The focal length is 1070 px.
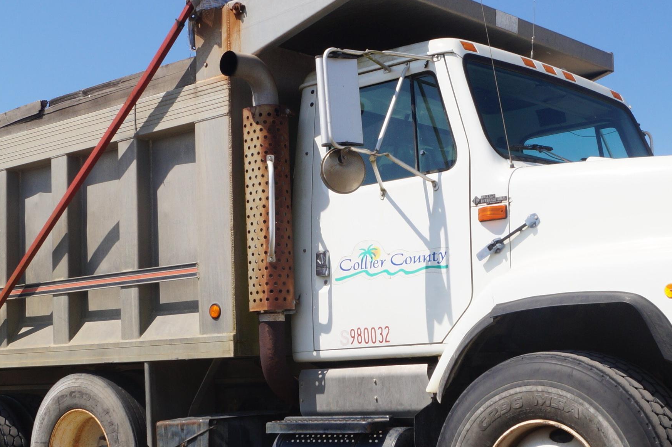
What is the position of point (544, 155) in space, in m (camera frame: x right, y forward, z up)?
(1.15, 5.90, 0.37)

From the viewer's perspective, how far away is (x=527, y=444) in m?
5.02

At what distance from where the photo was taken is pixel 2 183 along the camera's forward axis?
8.15m

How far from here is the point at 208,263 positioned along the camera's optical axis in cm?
659

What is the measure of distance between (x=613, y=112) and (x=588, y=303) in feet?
7.56

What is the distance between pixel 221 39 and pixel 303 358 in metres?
2.05

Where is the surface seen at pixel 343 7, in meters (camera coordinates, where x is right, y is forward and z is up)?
(0.04, 6.36, 1.27)

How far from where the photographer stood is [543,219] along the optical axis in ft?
17.4

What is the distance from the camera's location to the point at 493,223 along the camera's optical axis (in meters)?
5.47

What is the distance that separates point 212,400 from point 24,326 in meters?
1.80

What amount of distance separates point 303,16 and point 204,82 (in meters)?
0.85

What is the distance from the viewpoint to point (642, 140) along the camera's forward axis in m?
6.92

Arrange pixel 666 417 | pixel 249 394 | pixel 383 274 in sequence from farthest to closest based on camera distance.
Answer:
pixel 249 394 > pixel 383 274 > pixel 666 417

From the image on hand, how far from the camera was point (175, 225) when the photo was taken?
22.7 ft

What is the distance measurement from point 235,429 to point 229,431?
0.04 metres

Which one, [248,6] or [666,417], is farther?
[248,6]

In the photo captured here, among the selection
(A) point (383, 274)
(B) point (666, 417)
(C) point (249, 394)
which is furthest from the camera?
(C) point (249, 394)

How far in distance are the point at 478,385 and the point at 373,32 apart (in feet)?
8.69

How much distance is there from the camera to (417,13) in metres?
6.52

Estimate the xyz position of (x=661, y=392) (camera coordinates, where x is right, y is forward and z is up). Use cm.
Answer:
(144, 468, -75)

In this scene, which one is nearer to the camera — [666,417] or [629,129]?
[666,417]

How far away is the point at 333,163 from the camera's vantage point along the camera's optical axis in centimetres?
545

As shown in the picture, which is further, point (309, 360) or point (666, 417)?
point (309, 360)
